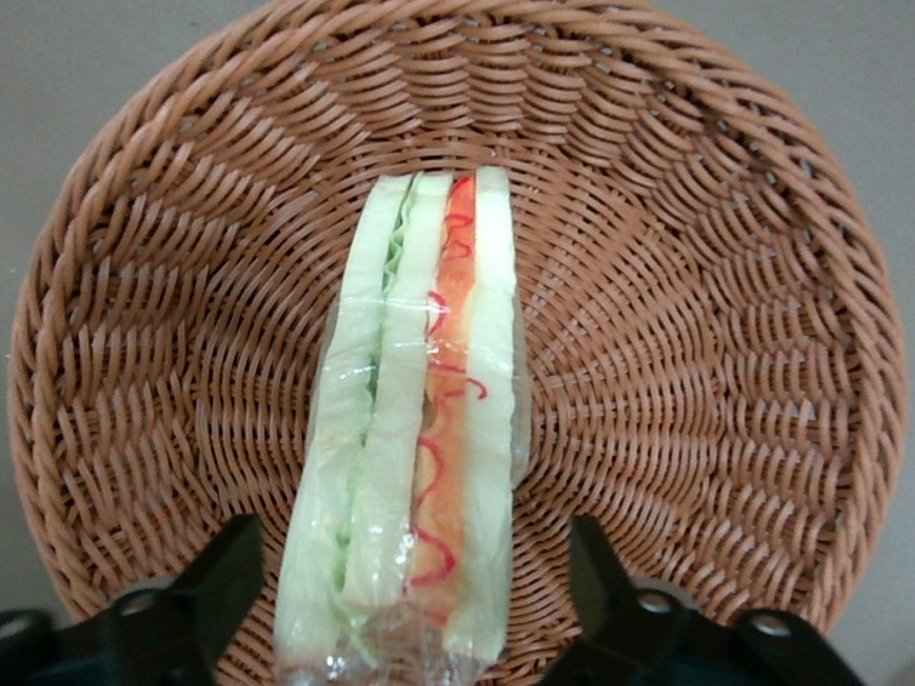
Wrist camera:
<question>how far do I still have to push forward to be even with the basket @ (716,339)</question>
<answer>Something like 6.6 centimeters.</answer>
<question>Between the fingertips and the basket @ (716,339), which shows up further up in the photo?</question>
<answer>In the photo, the basket @ (716,339) appears further up.</answer>
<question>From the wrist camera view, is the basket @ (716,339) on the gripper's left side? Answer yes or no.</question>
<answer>No.</answer>
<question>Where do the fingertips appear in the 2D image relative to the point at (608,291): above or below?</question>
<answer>In the 2D image, the fingertips are below the point at (608,291).</answer>
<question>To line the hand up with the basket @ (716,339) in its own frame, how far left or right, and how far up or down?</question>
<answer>Go 11.5 centimeters right and 4.6 centimeters up.</answer>
